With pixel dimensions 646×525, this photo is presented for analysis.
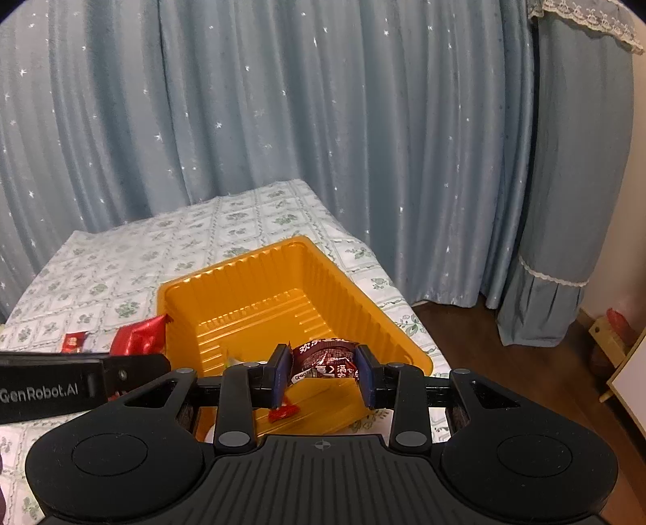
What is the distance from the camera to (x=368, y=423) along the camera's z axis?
0.250 meters

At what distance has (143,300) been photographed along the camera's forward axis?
44.4 cm

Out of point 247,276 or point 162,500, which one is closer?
point 162,500

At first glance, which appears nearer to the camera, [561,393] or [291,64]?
[291,64]

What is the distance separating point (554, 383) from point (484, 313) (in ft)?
1.698

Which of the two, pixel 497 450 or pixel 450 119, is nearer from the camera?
pixel 497 450

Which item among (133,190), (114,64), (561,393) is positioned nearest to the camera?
(114,64)

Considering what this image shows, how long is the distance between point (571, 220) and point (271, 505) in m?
1.186

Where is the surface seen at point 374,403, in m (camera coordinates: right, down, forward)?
(0.018, 0.042, 0.095)

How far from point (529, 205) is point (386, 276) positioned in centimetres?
94.0

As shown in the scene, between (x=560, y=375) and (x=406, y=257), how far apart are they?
0.910m

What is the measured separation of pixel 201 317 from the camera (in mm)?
385

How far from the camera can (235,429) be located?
0.060 meters

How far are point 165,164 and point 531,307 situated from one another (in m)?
1.424

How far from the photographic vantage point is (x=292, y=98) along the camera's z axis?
0.747 meters

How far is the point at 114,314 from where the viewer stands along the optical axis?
0.421 meters

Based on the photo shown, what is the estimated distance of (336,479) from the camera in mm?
46

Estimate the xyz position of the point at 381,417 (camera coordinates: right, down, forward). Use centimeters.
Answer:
(5.5, 12.6, 25.4)

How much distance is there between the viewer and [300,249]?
0.407 metres

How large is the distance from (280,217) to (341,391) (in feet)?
1.417

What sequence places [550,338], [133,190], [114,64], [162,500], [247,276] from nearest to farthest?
[162,500] → [247,276] → [114,64] → [133,190] → [550,338]

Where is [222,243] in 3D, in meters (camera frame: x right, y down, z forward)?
(-0.193, -0.070, 0.565)

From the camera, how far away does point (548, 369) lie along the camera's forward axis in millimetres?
1031
